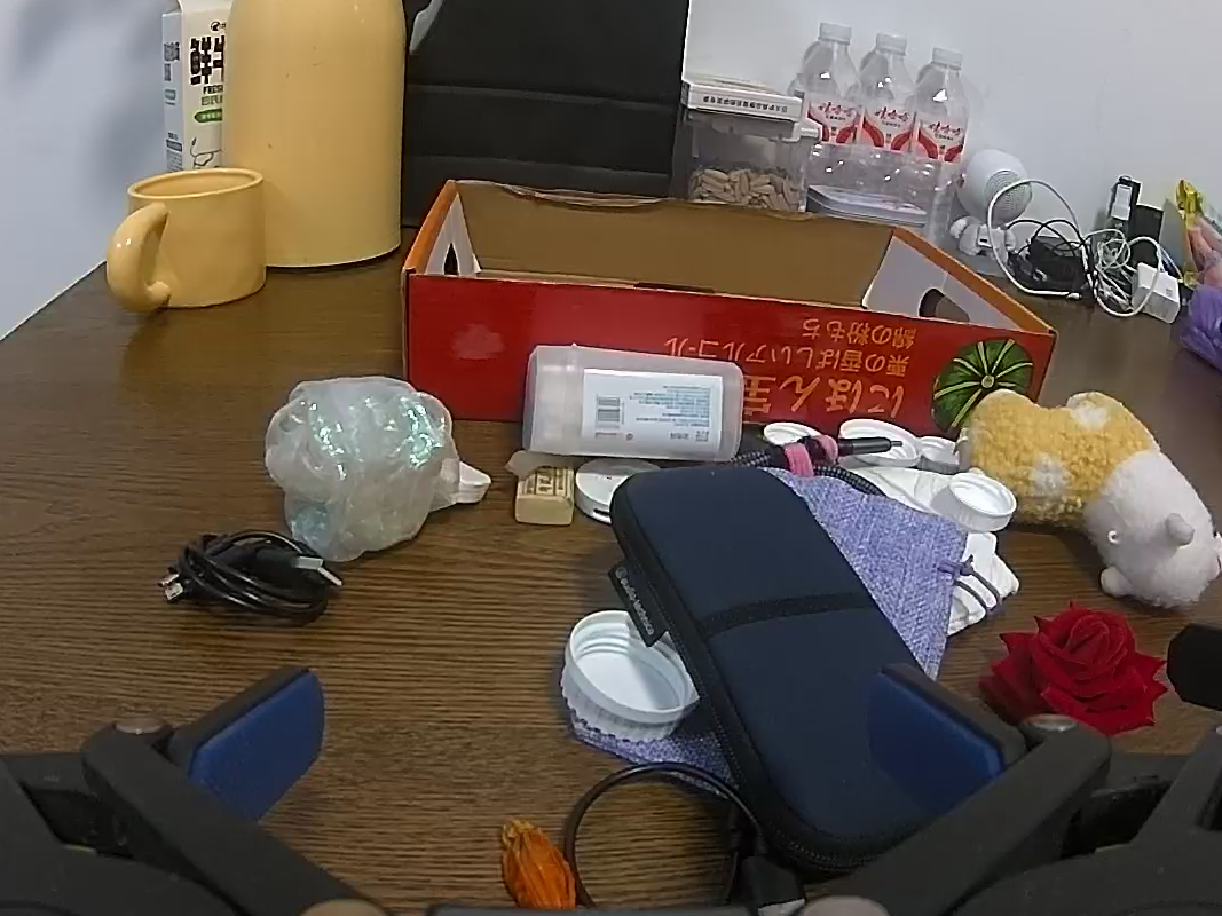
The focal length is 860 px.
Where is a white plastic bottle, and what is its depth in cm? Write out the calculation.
Pixel: (632, 417)
Edge pixels: (523, 400), (743, 407)
Size in the image = √((743 − 523)² + (407 − 400)²) = 220 px
Real size ≈ 8.6 cm
Depth = focal length × real size / size in the image = 860 × 8.6 / 220 = 33.6 cm
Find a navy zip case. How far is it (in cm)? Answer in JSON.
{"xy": [764, 615], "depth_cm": 22.6}
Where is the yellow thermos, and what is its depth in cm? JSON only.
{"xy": [323, 77], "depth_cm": 52.8}
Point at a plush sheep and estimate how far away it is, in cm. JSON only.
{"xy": [1096, 489], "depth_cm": 33.2}
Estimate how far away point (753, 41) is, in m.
0.77
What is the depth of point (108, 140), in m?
0.76
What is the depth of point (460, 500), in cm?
32.8
